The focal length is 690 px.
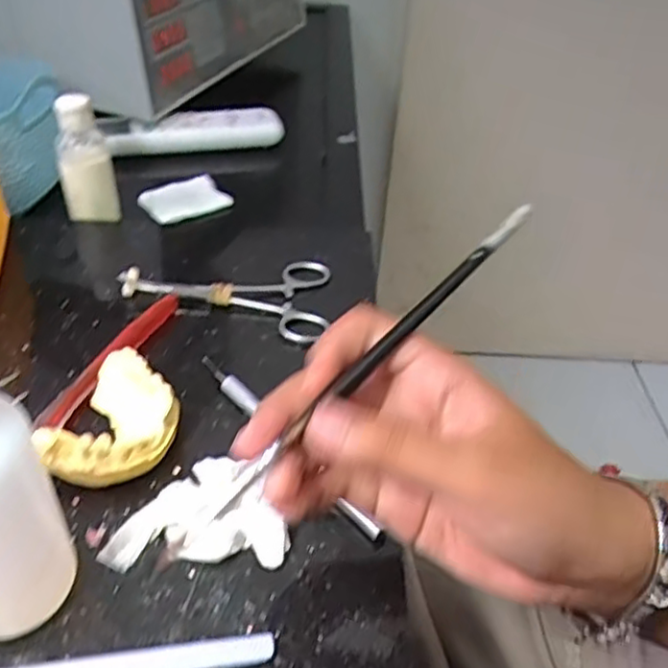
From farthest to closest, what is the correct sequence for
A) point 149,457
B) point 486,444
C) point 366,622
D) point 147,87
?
1. point 147,87
2. point 149,457
3. point 366,622
4. point 486,444

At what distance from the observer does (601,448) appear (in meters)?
1.67

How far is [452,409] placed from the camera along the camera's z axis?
0.788ft

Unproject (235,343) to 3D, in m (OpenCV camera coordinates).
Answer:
(-0.055, 0.005, 0.384)

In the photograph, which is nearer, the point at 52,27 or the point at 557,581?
the point at 557,581

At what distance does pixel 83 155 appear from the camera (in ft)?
1.48

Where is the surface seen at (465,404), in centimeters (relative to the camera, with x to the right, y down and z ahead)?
(4.6, 2.4, 23.9)

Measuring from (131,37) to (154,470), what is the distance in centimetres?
38.1

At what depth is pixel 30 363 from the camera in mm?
361

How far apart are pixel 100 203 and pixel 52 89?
0.10m

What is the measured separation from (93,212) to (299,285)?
0.517 ft

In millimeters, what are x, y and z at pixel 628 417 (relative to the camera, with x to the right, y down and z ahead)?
(688, 194, 1620)

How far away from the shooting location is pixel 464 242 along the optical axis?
1.29 metres

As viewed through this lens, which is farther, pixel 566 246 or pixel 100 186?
pixel 566 246

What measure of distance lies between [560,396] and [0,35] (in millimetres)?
1385

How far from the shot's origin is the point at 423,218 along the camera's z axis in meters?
1.33

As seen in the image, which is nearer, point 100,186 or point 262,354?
point 262,354

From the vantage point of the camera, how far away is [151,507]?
28.8 cm

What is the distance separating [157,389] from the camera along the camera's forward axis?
0.32 m

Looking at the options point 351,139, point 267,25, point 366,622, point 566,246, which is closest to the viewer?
point 366,622

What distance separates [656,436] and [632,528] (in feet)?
5.06

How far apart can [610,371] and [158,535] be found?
4.811 feet

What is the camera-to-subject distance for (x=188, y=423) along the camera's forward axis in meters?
0.34
